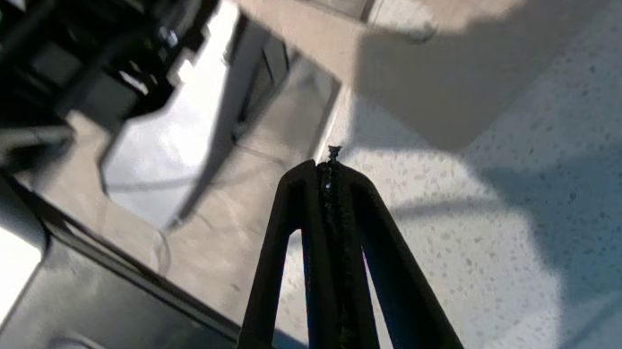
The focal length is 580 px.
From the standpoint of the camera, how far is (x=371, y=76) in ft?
0.90

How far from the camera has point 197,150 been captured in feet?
2.94

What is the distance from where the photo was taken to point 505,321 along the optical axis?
0.33 metres

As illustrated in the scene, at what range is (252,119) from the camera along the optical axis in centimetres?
93.6

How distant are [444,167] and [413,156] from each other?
17 millimetres

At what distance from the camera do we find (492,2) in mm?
254

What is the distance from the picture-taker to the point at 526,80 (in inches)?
10.59

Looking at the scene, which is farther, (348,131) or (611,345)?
(611,345)

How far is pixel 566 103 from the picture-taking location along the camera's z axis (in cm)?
27.5

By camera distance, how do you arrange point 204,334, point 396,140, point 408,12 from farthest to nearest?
point 204,334
point 396,140
point 408,12

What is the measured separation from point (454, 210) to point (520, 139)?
0.05m

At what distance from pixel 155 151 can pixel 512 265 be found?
0.69 meters

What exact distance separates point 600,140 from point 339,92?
0.13 metres

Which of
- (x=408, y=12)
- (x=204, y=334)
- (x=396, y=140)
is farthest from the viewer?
(x=204, y=334)

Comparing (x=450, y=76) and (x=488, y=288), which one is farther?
(x=488, y=288)

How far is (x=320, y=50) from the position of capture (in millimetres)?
269

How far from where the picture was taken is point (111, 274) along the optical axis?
30.7 centimetres

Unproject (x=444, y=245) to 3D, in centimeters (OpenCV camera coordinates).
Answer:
(7.2, 3.9, 31.5)

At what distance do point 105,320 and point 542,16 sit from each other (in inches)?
10.56

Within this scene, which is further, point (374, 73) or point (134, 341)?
point (134, 341)

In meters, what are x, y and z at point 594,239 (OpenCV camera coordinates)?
(0.147, 0.034, 0.306)

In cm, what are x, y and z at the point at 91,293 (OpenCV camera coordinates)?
(-12.2, 6.6, 30.7)

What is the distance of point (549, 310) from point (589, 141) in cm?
10.2
